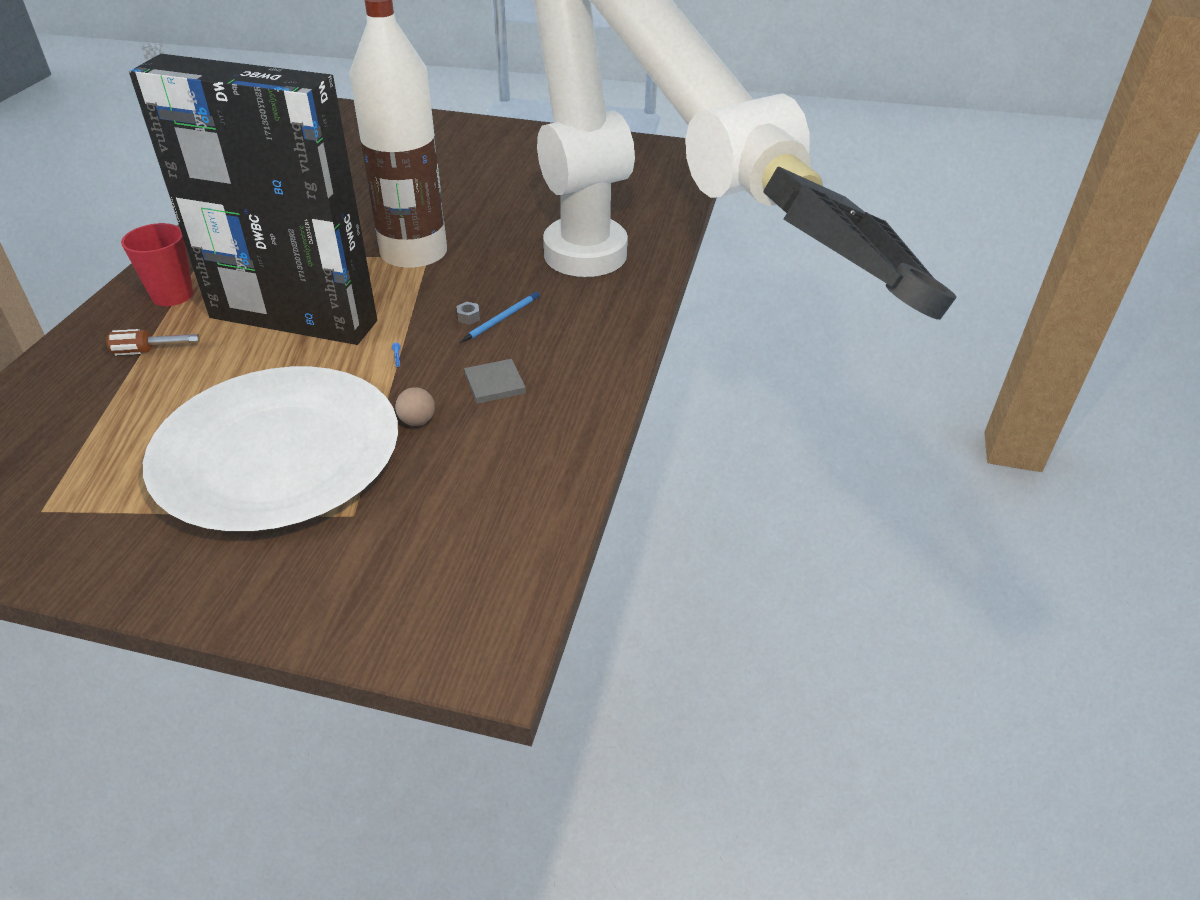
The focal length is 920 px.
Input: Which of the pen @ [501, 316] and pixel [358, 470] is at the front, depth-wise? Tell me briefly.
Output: Pixel [358, 470] is in front.
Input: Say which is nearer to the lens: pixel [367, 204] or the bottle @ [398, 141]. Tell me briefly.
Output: the bottle @ [398, 141]
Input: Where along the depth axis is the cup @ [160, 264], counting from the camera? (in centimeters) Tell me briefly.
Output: About 106.8 centimetres.
